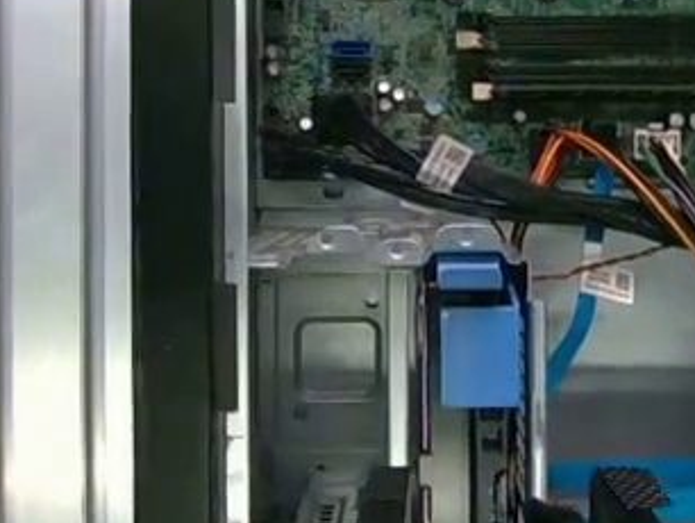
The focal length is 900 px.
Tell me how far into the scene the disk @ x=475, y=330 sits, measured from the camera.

~23.8 cm

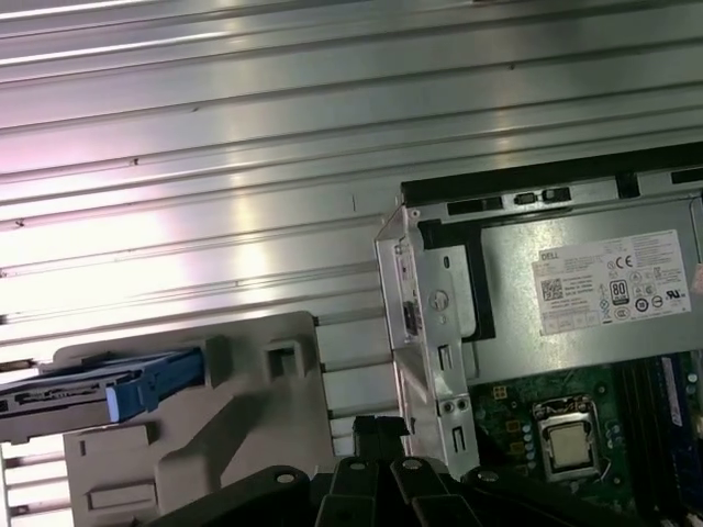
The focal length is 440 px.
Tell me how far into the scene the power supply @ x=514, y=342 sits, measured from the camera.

~21.5 cm

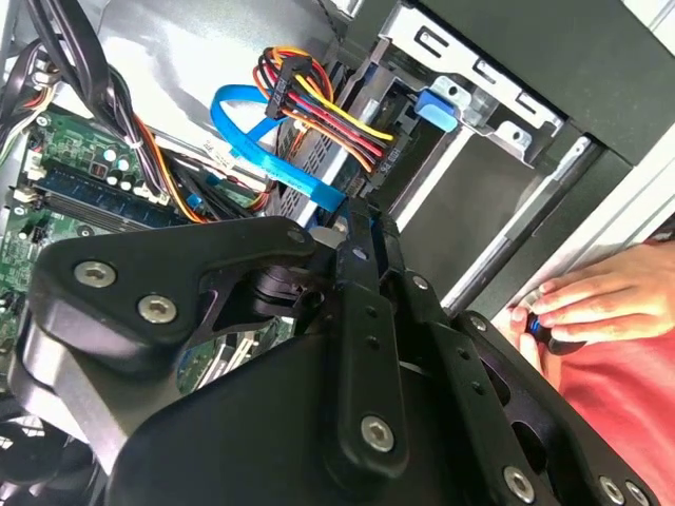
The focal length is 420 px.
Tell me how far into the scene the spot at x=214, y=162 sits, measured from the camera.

~26.1 cm

